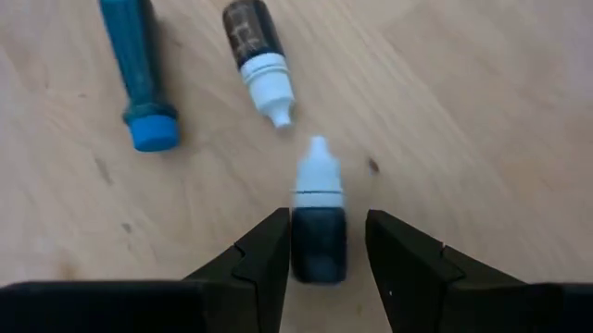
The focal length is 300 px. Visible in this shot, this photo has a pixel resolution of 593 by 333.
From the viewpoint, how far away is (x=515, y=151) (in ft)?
0.344

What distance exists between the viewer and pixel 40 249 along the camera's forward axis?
0.130 m

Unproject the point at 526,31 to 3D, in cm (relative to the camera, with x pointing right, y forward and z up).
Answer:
(8.5, 11.0, 5.1)

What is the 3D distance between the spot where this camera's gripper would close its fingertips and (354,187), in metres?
0.016

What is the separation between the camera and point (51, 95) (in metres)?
0.140

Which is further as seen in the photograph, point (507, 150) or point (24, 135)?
point (24, 135)

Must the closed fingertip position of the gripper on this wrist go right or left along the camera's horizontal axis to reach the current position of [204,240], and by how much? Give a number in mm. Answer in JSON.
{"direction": "left", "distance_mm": 48}

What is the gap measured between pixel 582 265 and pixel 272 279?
10.2cm

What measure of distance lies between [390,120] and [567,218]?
6.7 cm

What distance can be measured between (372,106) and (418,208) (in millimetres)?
42

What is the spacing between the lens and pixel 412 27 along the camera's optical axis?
11.7 cm

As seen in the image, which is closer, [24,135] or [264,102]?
[264,102]

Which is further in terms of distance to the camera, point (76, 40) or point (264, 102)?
point (76, 40)

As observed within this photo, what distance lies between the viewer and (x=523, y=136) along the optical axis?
0.345ft

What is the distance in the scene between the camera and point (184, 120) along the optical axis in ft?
0.416

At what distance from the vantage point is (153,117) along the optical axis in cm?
10.9

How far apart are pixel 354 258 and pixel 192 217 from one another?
0.216 ft

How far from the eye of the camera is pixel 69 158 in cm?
13.4

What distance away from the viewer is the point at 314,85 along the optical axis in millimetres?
120

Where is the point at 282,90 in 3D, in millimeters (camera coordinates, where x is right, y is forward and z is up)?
(-6, 106, 28)

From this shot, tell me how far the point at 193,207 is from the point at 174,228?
0.011 m

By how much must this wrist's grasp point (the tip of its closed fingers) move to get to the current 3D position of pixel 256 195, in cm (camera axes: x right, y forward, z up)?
(-2.7, 0.8, 0.8)

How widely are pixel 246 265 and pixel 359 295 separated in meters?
0.060

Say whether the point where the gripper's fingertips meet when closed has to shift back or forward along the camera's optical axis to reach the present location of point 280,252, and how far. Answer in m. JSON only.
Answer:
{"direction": "back", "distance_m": 0.029}

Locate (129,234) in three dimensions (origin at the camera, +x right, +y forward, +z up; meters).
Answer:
(-0.071, 0.124, -0.028)
